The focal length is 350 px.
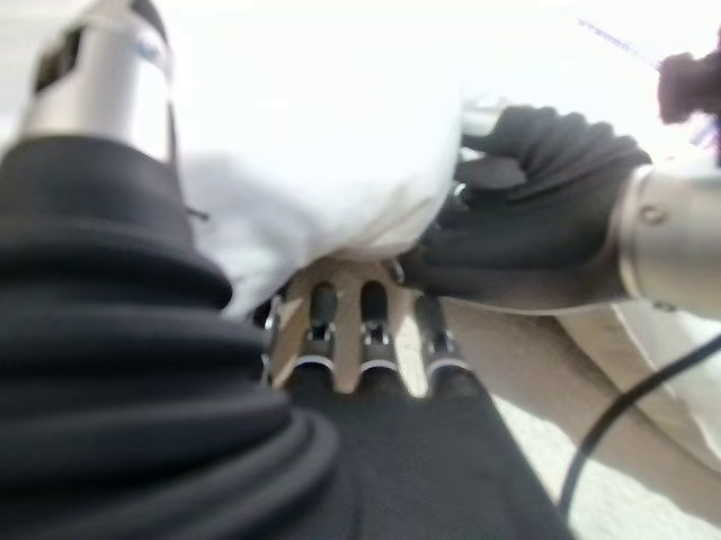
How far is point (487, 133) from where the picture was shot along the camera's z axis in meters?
0.166

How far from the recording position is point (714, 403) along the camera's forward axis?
22.3cm

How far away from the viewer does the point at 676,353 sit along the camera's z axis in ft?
0.744

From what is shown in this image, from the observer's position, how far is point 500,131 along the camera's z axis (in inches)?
6.41

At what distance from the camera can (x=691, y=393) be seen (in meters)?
0.222

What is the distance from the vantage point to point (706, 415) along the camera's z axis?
22.2 cm

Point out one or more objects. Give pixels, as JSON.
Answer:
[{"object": "cloth", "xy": [328, 169]}]

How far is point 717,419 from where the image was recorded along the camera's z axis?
22.1 centimetres
